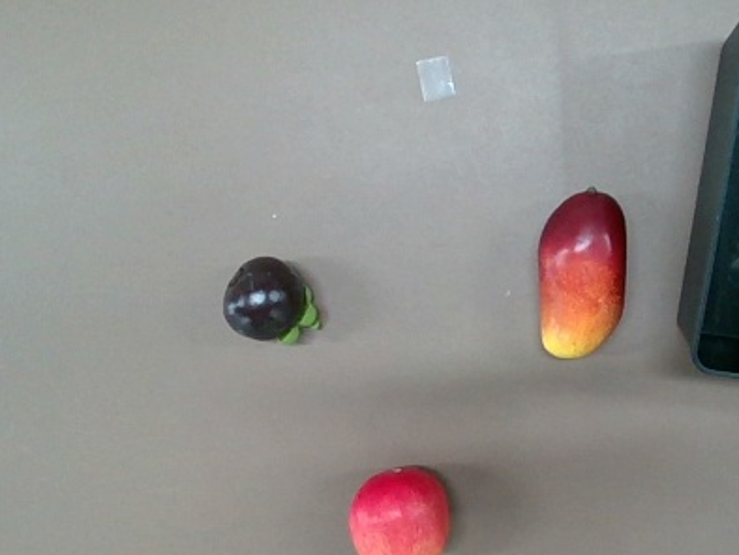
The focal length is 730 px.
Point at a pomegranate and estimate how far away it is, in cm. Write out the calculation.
Pixel: (400, 505)
Edge pixels: (349, 524), (449, 524)
Span in pixels = 449 - 349 = 100 px
Real span ≈ 7.5 cm
Depth = focal length * real span / span in pixels = 730 * 7.5 / 100 = 54.8 cm
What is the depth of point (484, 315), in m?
0.570
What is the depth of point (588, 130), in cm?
54.4
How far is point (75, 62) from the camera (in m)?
0.560
